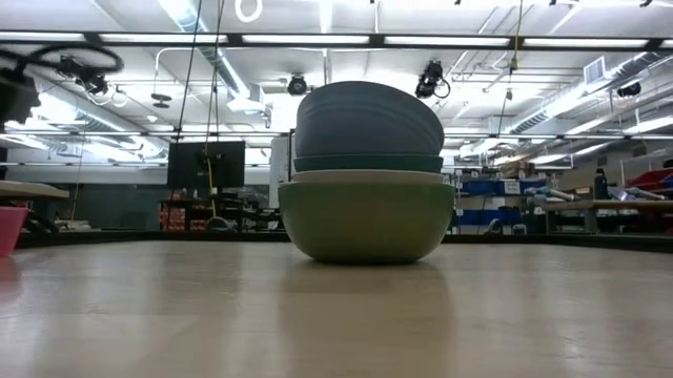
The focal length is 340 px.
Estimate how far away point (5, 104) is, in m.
0.259
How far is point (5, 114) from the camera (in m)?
0.262
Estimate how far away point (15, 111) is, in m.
0.271
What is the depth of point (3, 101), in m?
0.257
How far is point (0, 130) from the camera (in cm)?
33.6
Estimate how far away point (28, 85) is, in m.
0.299
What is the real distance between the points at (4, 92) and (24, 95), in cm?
1.8
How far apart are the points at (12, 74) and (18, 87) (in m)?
0.057
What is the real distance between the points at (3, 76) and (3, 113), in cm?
5.7
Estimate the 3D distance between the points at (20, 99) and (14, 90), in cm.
1.2
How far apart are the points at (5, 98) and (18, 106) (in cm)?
1.6
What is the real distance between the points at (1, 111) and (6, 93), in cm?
1.4
